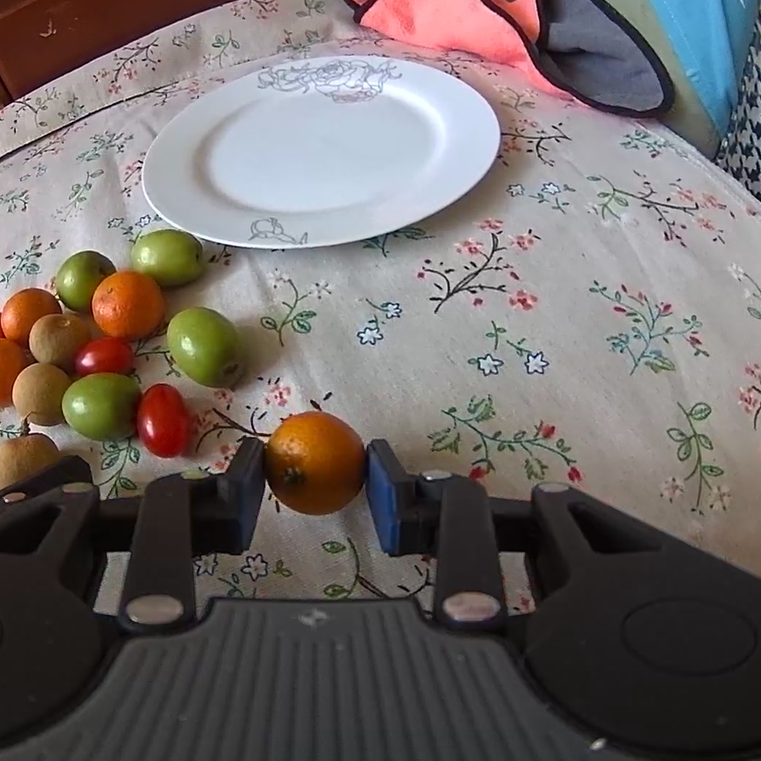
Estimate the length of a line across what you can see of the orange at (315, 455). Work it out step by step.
Physical span ≈ 2.7 cm
Edge pixels: (315, 411), (315, 514)
Span in pixels = 514 - 411 = 103 px
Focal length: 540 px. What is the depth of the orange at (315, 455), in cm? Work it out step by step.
Distance = focal length · physical span / span in pixels = 540 · 2.7 / 103 = 14.2 cm
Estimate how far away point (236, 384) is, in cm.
21.3
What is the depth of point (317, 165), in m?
0.288
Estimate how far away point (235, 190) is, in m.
0.284
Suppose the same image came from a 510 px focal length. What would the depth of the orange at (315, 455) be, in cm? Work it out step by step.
Distance = focal length · physical span / span in pixels = 510 · 2.7 / 103 = 13.4 cm
